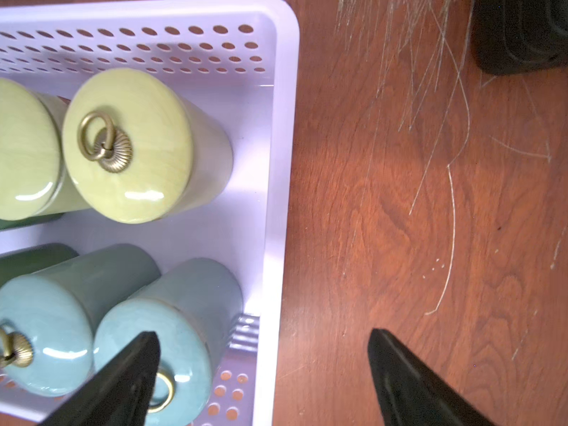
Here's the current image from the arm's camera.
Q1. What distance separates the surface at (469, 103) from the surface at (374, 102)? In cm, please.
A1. 6.6 cm

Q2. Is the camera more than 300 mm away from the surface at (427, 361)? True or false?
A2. False

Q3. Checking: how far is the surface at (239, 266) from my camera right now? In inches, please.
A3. 8.5 in

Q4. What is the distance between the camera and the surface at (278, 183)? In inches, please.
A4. 4.8 in

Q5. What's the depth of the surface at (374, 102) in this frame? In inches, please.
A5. 7.4 in

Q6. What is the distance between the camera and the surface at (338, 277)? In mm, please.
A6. 209 mm

